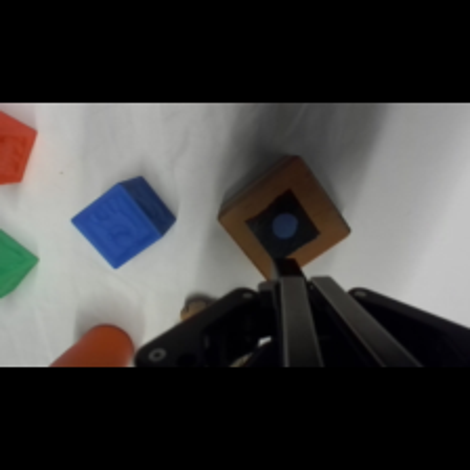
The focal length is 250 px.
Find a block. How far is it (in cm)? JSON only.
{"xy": [129, 217], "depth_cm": 21.5}
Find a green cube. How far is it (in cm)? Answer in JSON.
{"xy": [17, 261], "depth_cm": 25.9}
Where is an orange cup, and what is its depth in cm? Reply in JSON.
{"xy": [103, 347], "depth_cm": 26.7}
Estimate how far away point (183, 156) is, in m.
0.25
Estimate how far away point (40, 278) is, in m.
0.28
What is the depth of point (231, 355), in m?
0.11
